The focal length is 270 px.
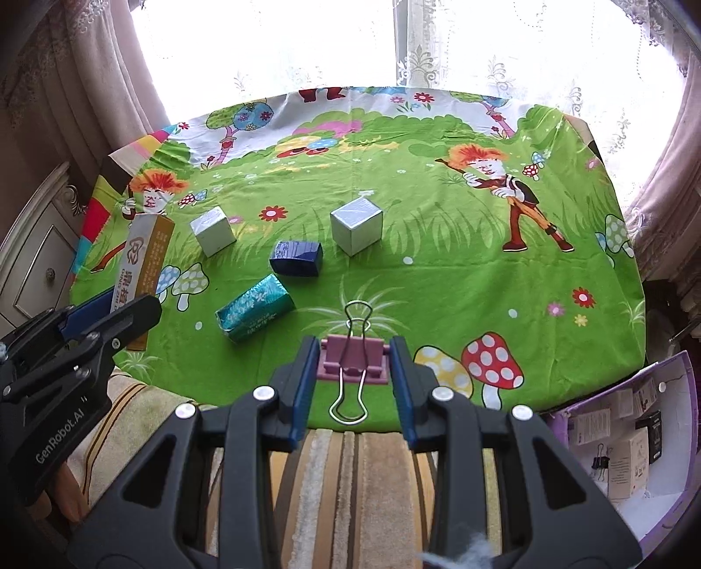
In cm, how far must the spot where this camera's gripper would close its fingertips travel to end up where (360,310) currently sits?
12.0

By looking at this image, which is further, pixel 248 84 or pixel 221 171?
pixel 248 84

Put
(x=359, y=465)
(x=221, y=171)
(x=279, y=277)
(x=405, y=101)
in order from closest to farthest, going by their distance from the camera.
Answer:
(x=359, y=465) < (x=279, y=277) < (x=221, y=171) < (x=405, y=101)

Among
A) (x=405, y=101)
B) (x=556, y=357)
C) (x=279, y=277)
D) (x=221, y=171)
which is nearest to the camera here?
(x=556, y=357)

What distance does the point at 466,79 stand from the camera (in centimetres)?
48.7

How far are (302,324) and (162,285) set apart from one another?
0.21m

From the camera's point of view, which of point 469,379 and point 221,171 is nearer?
point 469,379

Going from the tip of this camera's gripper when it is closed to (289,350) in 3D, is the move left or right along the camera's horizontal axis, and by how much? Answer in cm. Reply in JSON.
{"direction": "left", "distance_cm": 5.9}

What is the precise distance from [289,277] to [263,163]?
0.28m

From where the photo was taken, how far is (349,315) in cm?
24.6

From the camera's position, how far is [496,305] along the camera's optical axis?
236 mm

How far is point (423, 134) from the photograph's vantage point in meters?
0.45

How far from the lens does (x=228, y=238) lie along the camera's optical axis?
31.1 cm

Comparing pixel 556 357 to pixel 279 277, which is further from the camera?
pixel 279 277

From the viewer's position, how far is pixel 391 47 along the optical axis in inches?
19.02

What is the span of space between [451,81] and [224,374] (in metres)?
0.71

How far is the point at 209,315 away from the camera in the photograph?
25.5cm

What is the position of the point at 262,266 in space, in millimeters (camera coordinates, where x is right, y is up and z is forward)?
(-105, 6, 292)

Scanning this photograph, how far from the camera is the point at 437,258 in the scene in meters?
0.28

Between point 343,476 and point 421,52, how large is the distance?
0.71 metres

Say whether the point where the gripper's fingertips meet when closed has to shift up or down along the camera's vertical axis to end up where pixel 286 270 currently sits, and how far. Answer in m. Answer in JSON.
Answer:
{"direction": "up", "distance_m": 0.038}

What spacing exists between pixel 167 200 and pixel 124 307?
0.43 meters

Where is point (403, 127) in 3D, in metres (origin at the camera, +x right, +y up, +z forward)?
(0.096, 0.285, 0.470)

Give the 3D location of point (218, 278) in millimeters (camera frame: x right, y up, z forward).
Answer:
(-158, -8, 286)

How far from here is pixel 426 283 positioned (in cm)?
26.0

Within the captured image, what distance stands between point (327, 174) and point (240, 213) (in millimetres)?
143

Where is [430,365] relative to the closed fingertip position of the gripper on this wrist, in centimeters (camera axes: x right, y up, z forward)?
(6.2, -4.2, 8.1)
